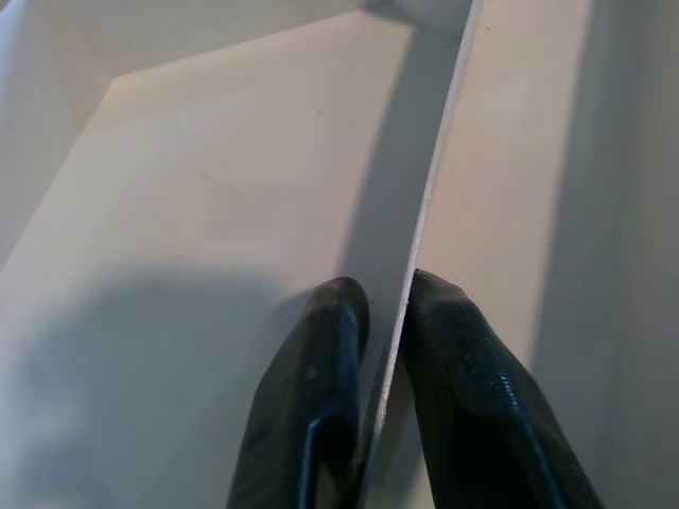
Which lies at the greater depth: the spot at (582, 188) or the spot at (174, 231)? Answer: the spot at (174, 231)
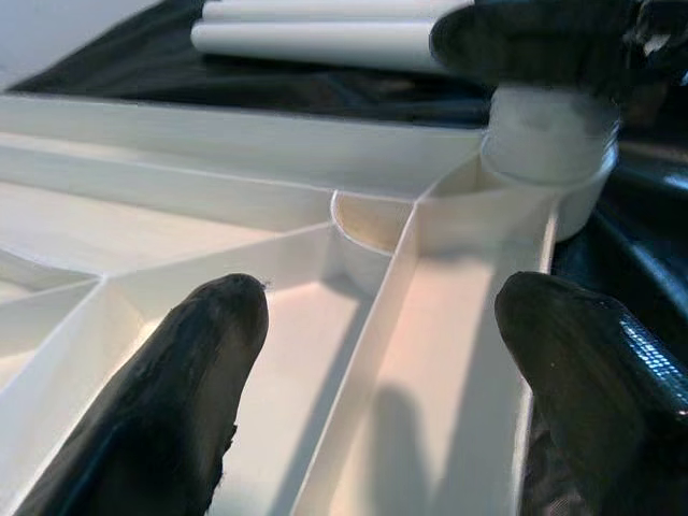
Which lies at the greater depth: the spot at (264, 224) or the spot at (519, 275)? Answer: the spot at (264, 224)
